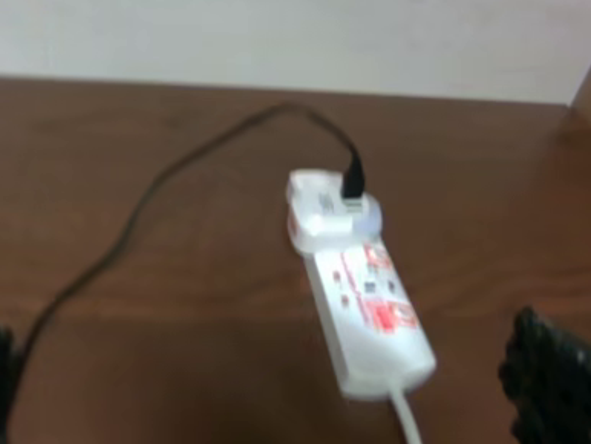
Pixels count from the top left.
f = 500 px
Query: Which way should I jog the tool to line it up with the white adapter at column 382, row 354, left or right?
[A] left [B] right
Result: B
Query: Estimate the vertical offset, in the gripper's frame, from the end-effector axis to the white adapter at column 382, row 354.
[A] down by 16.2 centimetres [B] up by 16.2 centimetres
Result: A
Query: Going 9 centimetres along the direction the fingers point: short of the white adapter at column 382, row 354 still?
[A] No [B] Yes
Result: B
